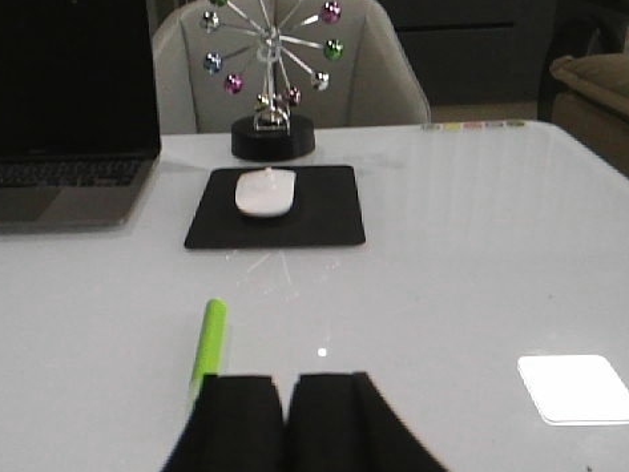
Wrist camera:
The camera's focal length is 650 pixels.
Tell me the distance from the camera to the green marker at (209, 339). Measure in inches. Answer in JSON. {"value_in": 16.8}
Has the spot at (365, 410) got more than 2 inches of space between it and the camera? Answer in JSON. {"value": true}
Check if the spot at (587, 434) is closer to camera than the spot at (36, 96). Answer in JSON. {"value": true}
